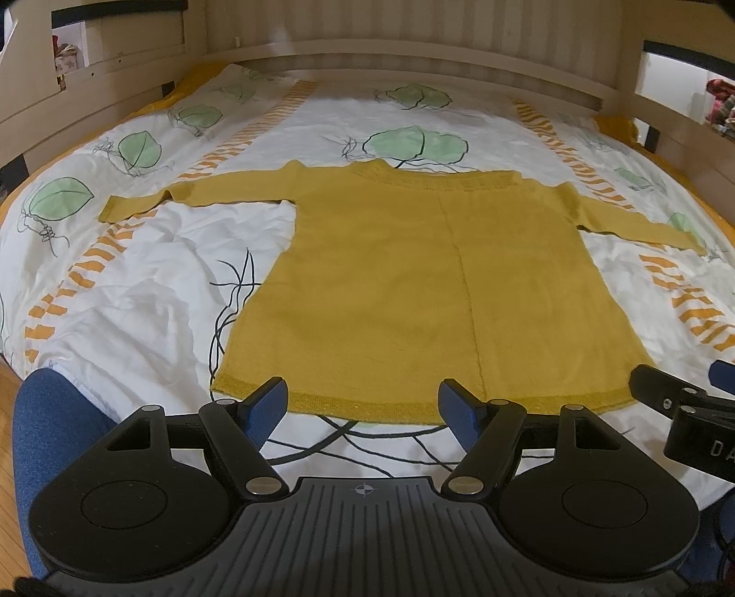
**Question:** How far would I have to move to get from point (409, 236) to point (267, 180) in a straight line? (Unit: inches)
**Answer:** 10.8

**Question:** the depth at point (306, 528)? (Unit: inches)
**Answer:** 2.0

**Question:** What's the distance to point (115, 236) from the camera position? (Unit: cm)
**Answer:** 40.7

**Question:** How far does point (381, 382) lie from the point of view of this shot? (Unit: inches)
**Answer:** 10.1

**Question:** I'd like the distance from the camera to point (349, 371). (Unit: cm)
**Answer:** 26.4

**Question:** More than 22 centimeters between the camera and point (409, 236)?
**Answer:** Yes

